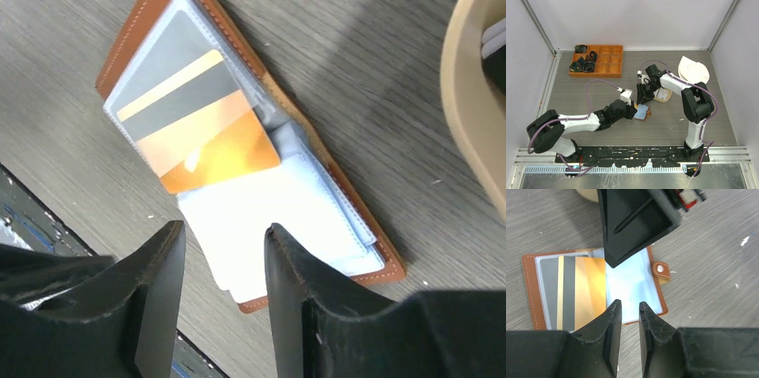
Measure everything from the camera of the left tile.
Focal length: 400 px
Quick one: depth of point x=339, y=33 in mm? Leave out the unit. 135
Quick one: depth of the tan oval wooden tray at x=490, y=140 in mm? Leave out the unit. 98
Quick one: depth of point x=226, y=218 in mm? Leave out the unit. 205
Quick one: depth of point x=402, y=54 in mm? Leave out the unit. 128
Quick one: depth of point x=416, y=55 in mm? Leave out the unit. 126
Quick one: depth of point x=103, y=173 in mm? Leave out the unit. 274
